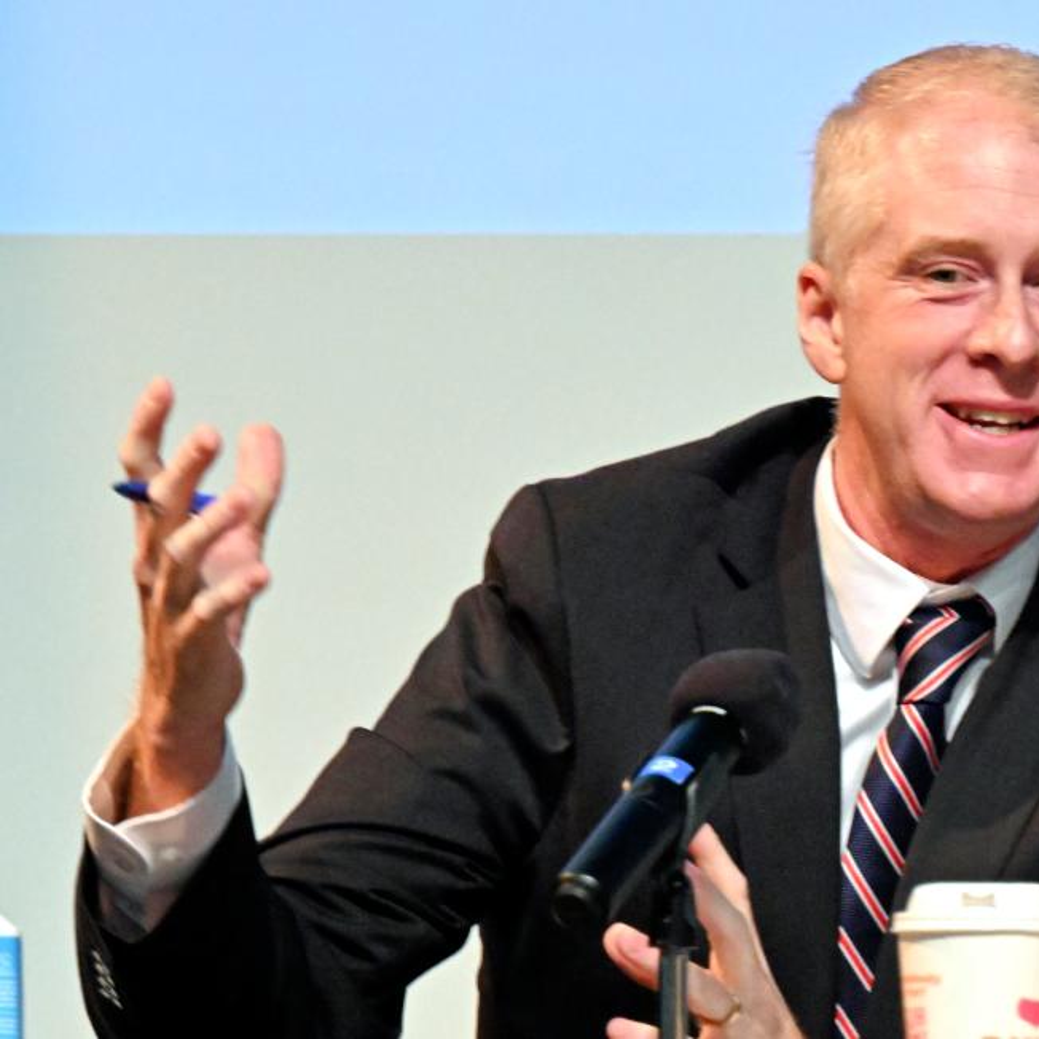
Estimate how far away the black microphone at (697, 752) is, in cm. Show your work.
Edge pixels: (793, 671), (554, 912)
Actual size parallel to the image plane ≈ 15.9 cm
Size in pixels = sqrt((793 - 554)^2 + (912 - 671)^2) = 339 px
Focal length ≈ 8710 px
Distance from the camera = focal length * actual size / size in pixels = 8710 * 15.9 / 339 = 408.5 cm
